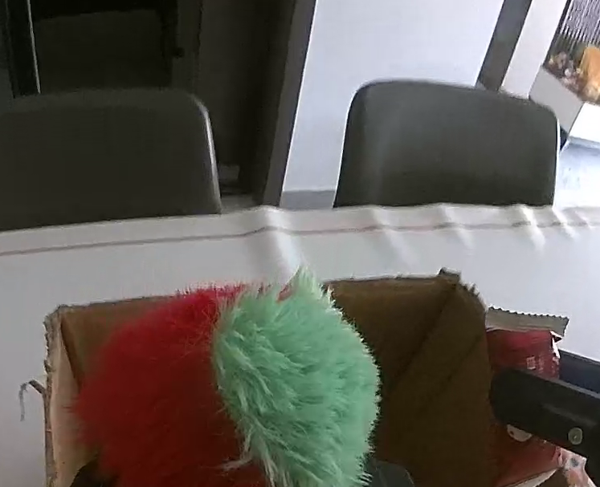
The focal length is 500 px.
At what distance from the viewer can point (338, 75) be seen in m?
1.352

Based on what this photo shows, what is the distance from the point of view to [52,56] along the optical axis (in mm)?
1918

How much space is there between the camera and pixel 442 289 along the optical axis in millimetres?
283

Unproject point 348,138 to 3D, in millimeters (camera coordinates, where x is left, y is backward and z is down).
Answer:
(-59, -579, -125)

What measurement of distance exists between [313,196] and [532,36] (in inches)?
74.21

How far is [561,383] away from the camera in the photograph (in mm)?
128

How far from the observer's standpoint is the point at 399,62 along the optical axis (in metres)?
1.370

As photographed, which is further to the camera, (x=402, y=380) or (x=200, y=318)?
(x=402, y=380)

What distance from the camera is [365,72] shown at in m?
1.369

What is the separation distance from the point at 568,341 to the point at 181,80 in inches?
53.71

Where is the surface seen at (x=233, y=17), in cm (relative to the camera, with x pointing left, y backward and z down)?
(18.2, -136.9, -68.6)

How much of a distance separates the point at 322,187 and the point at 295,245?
1.177 meters

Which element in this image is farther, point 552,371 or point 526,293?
point 526,293

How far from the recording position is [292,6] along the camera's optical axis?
118.4cm

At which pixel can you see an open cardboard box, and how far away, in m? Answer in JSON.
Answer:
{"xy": [441, 387], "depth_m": 0.306}

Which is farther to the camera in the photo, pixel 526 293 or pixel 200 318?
pixel 526 293

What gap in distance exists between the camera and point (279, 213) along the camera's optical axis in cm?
52.2

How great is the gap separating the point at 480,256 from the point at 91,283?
1.360 feet
